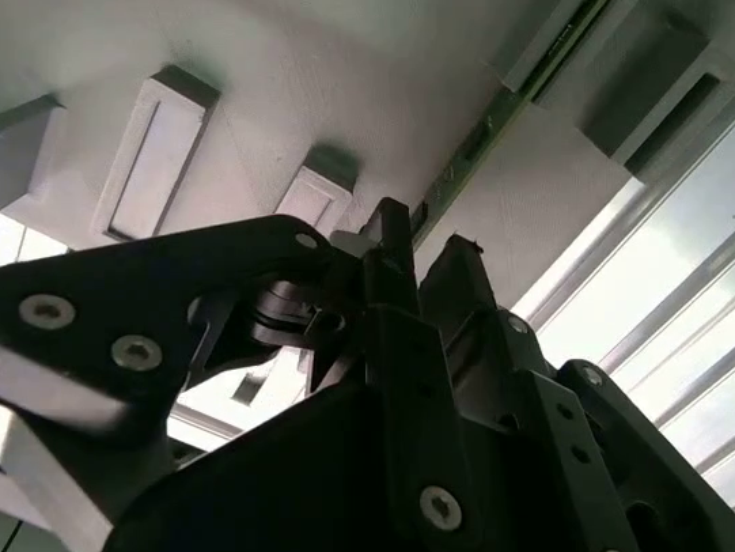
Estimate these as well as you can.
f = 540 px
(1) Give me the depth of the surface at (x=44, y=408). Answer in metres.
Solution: 0.068 m
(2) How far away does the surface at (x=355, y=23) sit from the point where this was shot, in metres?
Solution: 0.147 m
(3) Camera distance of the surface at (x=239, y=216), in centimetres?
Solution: 17.8 cm
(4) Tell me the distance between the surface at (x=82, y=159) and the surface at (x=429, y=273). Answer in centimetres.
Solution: 11.4 cm
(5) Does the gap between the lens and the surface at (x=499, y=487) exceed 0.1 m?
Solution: No
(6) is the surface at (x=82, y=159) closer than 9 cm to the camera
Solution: No
